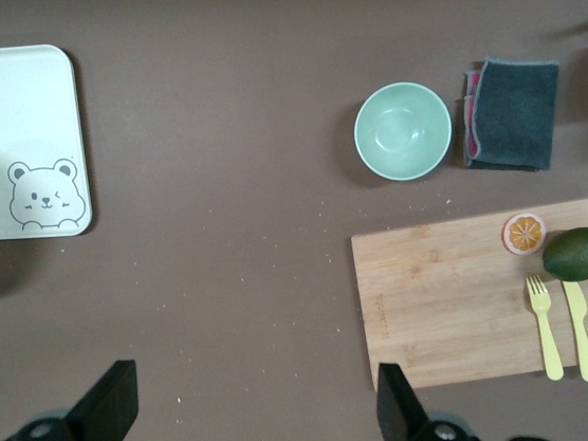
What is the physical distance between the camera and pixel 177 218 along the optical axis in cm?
59.3

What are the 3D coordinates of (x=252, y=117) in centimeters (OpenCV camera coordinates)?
(-5.8, -14.3, 57.0)

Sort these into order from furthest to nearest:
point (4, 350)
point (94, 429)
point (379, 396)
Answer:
point (4, 350) > point (379, 396) > point (94, 429)

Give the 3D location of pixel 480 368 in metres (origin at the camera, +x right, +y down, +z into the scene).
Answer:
(0.270, 0.215, 0.591)

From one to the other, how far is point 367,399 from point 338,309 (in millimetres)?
150

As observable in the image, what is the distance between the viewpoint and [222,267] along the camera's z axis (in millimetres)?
600

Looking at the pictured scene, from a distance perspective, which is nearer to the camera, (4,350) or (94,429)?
(94,429)

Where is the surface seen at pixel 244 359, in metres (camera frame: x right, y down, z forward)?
(-0.075, 0.211, 0.619)

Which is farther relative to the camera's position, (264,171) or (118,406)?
(264,171)

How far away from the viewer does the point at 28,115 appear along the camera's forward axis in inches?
22.73

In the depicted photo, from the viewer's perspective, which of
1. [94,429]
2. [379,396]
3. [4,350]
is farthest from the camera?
[4,350]

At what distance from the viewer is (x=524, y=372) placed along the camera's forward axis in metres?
0.600

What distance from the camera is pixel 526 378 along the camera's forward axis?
603 mm

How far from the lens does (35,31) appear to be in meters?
0.565

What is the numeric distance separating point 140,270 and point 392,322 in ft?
1.242

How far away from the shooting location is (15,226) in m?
0.600

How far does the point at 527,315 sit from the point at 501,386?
0.118 metres

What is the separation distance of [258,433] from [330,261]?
0.977 ft

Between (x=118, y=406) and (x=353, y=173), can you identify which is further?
(x=353, y=173)

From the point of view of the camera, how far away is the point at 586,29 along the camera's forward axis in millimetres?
538

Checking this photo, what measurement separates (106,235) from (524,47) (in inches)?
25.11

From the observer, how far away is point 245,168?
579mm

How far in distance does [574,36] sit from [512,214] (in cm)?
24.4
